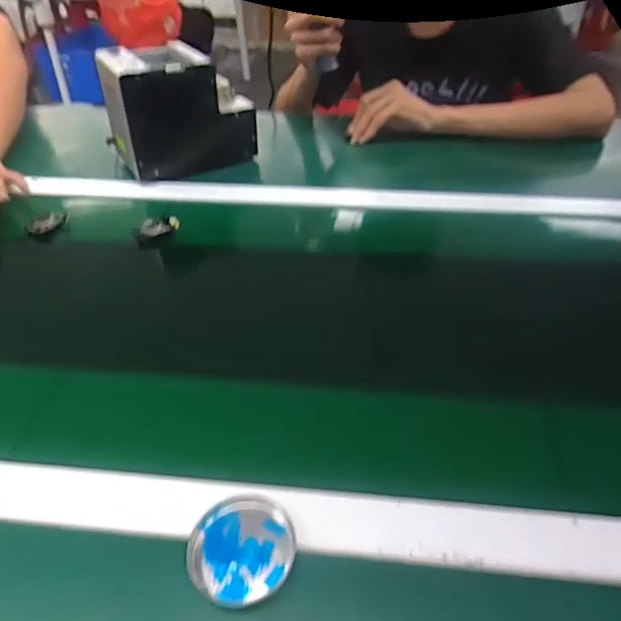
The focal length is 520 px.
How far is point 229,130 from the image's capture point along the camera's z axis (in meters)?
0.74

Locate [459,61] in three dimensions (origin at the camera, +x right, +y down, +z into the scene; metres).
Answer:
(0.278, -0.465, 0.972)

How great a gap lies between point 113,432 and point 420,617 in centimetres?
88.0

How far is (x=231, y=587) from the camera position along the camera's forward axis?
31.8 cm

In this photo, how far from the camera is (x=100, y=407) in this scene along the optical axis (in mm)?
1115

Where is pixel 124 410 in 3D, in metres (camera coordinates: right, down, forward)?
(-0.392, 0.211, 1.097)

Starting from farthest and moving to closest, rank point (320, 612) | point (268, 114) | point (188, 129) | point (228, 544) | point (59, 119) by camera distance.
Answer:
point (59, 119) > point (268, 114) > point (188, 129) > point (320, 612) > point (228, 544)

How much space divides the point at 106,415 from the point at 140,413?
3.55 inches

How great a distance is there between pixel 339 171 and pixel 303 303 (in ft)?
1.01

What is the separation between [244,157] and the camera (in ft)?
2.54

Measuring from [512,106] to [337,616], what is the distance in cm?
75.8

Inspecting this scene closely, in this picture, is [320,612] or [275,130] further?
[275,130]

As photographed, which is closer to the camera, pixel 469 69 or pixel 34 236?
pixel 34 236

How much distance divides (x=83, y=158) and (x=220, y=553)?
1126mm

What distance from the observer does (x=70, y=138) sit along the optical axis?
1.20 metres

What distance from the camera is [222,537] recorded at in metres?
0.34

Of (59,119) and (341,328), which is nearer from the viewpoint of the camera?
(341,328)

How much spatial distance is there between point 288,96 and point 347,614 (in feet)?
2.77

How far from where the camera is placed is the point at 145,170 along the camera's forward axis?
2.326ft

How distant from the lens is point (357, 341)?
64.8cm

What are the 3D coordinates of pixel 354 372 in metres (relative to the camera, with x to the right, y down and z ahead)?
(0.054, 0.077, 0.650)

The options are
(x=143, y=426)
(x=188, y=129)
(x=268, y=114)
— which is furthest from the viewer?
(x=143, y=426)

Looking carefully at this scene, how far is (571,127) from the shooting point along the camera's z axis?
79.6 centimetres
